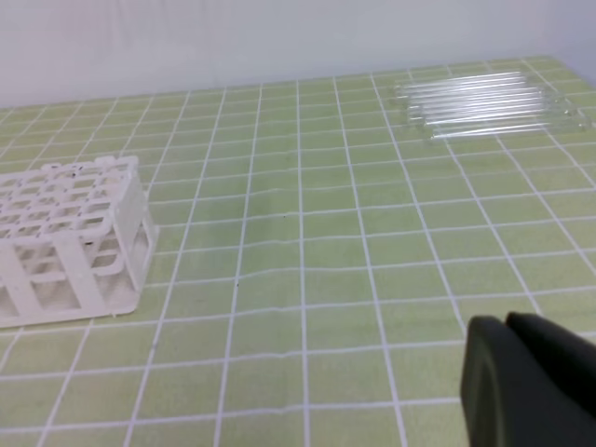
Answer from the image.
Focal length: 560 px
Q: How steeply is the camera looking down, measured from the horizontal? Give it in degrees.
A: 32 deg
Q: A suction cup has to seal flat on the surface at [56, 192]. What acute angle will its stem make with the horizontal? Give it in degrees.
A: 84 deg
